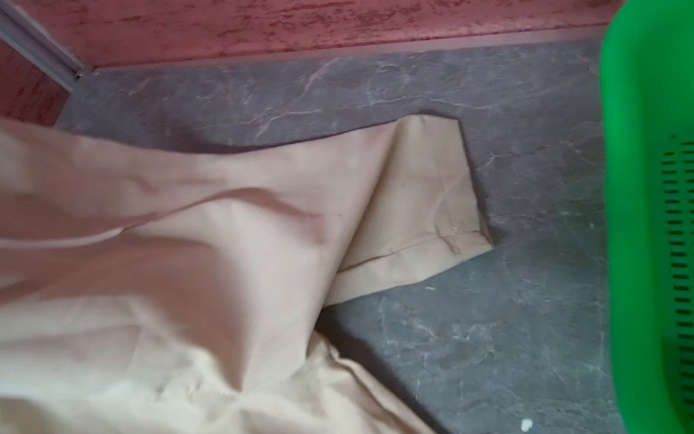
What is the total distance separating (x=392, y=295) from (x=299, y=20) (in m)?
0.306

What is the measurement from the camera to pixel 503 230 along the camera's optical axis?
11.54 inches

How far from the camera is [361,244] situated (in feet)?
1.062

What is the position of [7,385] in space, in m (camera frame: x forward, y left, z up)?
(0.208, 0.192, -0.089)

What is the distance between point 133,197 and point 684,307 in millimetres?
410

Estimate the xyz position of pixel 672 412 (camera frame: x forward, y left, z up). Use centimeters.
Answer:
(14.6, -11.7, -6.6)

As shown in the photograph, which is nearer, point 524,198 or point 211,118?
point 524,198

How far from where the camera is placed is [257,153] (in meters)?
0.401

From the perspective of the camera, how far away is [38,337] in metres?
0.221

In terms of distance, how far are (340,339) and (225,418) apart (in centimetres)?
10.8

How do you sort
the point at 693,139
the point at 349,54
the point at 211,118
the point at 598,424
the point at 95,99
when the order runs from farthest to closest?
1. the point at 95,99
2. the point at 211,118
3. the point at 349,54
4. the point at 693,139
5. the point at 598,424

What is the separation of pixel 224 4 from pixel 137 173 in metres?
0.214

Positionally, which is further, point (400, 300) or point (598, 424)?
point (400, 300)

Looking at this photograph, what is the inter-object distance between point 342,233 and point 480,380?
5.63 inches

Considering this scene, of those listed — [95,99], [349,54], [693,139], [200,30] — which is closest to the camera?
[693,139]

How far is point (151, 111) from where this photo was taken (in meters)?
0.499

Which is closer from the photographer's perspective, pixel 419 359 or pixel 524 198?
pixel 419 359

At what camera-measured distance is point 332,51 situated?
0.429m

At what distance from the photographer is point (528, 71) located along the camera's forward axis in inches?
13.43

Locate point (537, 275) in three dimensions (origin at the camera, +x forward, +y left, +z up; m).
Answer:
(0.273, -0.128, -0.038)

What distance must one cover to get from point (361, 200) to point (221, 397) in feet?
0.605

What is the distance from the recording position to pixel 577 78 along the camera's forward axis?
1.063ft

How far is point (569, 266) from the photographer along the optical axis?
0.884 feet
